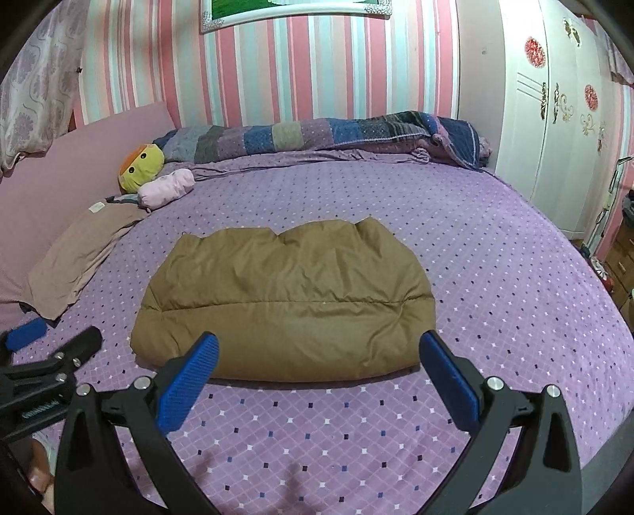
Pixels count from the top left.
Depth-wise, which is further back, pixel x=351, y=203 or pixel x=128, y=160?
pixel x=128, y=160
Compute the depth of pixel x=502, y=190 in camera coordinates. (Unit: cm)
91.5 cm
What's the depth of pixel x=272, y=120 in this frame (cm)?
153.2 cm
